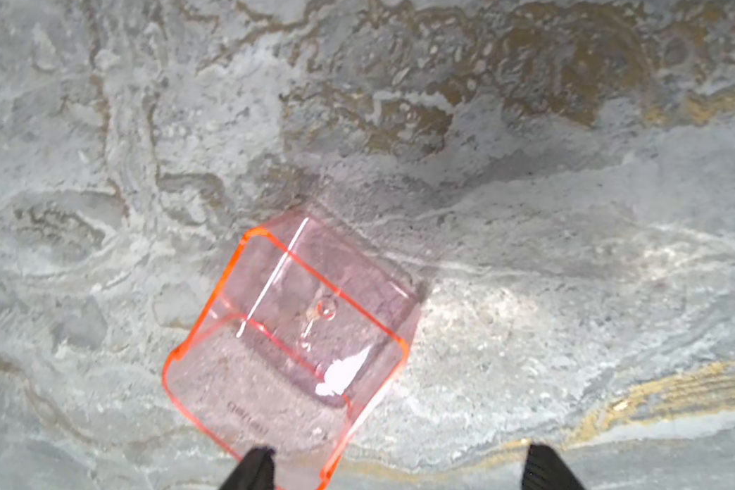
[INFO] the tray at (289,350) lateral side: left
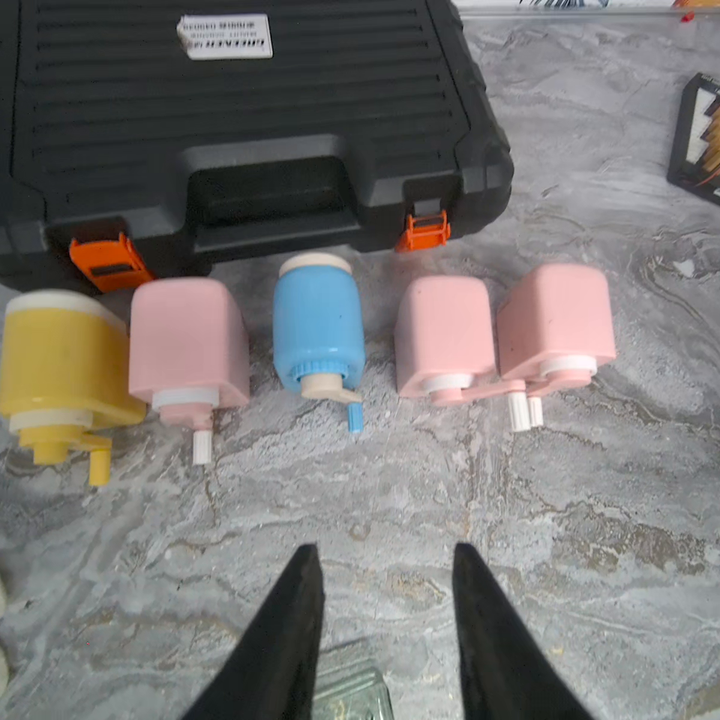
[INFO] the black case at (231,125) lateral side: left
